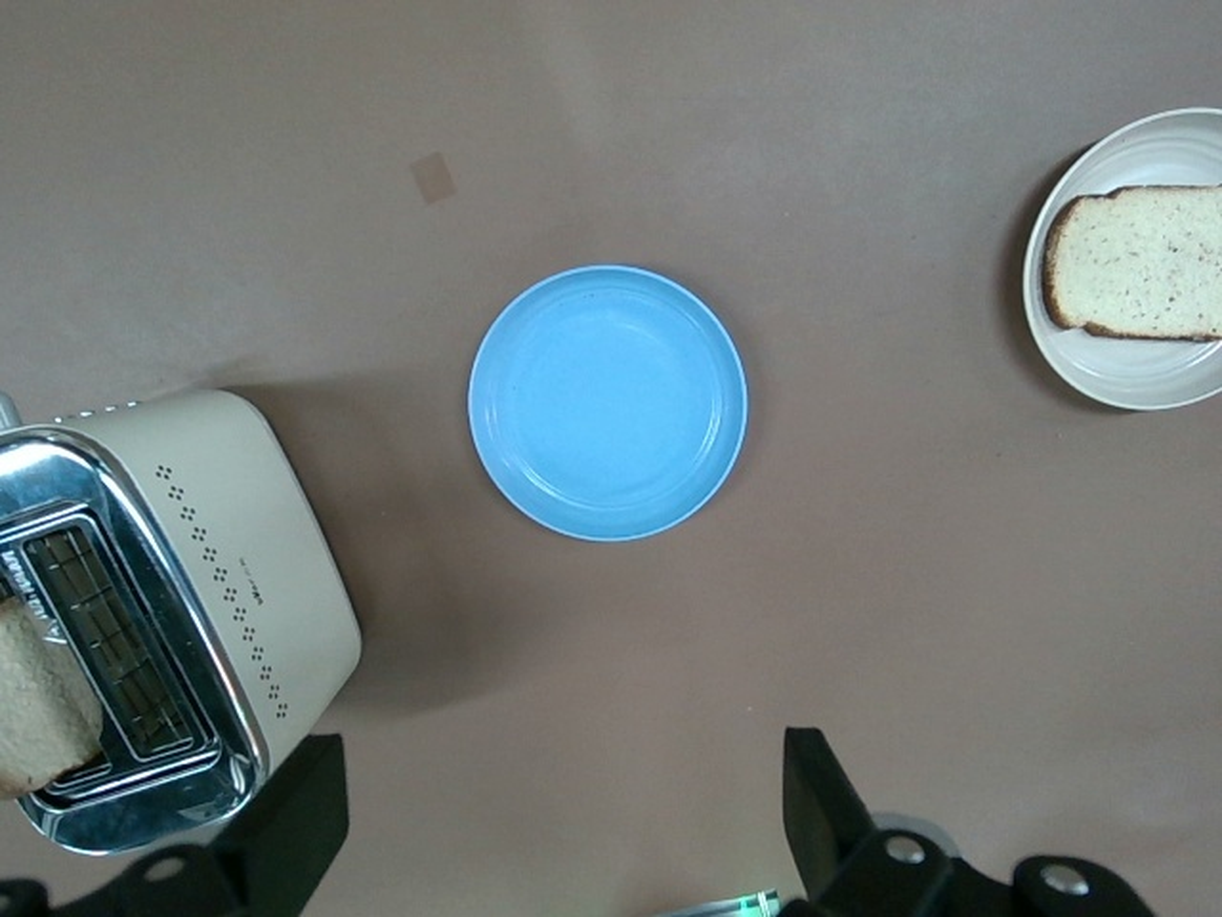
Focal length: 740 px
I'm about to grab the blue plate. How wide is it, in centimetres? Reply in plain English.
Maybe 19.9 centimeters.

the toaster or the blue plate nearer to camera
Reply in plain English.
Looks like the toaster.

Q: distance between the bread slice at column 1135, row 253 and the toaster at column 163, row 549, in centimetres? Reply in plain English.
About 64.1 centimeters.

